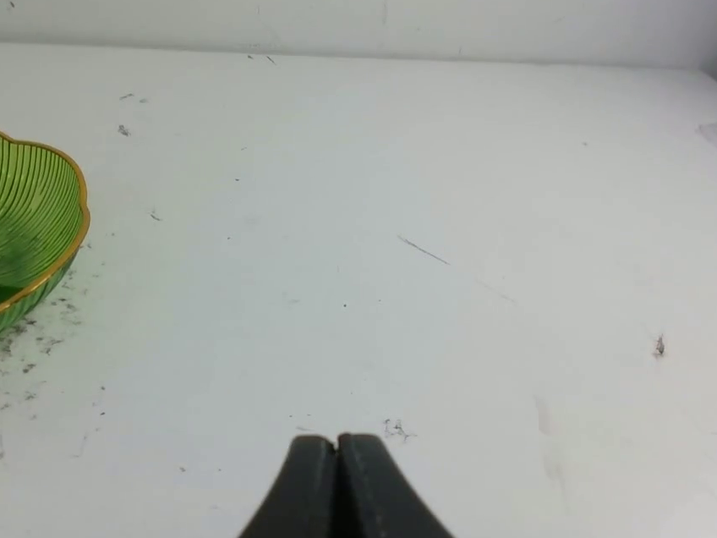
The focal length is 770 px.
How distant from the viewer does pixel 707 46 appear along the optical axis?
0.816 m

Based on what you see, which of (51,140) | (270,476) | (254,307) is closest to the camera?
(270,476)

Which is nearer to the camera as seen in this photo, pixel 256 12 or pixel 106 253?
pixel 106 253

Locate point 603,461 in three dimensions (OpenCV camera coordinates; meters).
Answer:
(0.102, 0.081, 0.328)

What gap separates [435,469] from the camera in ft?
1.034

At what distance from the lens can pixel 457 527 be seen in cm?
29.2

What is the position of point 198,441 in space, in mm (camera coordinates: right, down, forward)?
(-67, 72, 316)

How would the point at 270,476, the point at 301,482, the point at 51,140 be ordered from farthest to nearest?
the point at 51,140 → the point at 270,476 → the point at 301,482

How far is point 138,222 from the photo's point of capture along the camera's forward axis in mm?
466

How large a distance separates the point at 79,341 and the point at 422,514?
12.30 inches

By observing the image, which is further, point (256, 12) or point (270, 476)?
point (256, 12)

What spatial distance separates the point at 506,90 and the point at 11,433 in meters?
0.535

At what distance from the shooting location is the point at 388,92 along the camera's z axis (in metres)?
0.686

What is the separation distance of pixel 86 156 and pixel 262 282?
0.206 meters

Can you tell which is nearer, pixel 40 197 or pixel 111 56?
pixel 40 197

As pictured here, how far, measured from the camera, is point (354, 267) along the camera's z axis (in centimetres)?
43.9

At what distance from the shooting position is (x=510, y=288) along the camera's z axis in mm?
434

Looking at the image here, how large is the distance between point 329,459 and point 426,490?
21.4 centimetres

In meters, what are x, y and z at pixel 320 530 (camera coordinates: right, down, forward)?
(-0.004, 0.029, 0.085)

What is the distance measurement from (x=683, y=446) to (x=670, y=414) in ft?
0.066

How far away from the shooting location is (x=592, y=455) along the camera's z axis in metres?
0.330

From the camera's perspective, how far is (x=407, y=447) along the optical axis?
32.4 cm

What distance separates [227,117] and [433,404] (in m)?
0.355
